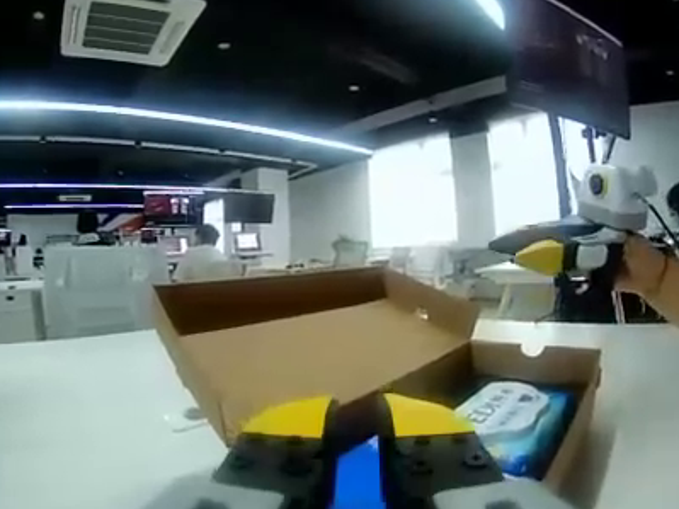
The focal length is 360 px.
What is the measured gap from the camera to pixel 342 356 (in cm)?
31.0

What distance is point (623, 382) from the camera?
1.169 ft

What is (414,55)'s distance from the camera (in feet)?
9.987

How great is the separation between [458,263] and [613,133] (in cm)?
330.2

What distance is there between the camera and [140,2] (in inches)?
60.80

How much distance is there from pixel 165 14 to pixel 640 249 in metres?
2.590

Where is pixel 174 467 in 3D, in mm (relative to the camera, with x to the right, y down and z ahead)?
(-163, 210, 279)

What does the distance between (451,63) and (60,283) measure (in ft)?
12.256

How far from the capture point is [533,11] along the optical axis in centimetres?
66.0

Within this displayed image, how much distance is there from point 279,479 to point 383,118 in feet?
15.818

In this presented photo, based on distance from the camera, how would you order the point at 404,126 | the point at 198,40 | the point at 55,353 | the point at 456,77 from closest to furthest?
the point at 55,353, the point at 198,40, the point at 456,77, the point at 404,126

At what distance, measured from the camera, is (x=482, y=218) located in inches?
167.61

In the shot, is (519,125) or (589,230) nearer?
(589,230)

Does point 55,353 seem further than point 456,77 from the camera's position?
No

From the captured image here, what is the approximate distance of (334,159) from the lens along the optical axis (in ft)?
17.971

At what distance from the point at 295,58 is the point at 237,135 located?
197.3 centimetres

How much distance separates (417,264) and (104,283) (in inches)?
129.17

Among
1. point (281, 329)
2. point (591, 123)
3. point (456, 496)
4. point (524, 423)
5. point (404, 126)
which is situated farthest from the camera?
point (404, 126)

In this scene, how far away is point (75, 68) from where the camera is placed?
2.180m

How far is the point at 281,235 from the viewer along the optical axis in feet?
18.344

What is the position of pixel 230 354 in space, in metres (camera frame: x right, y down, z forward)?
(-0.089, 0.082, 0.274)

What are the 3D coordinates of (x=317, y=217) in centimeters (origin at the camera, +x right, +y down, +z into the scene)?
(-35.8, -60.5, 576.6)
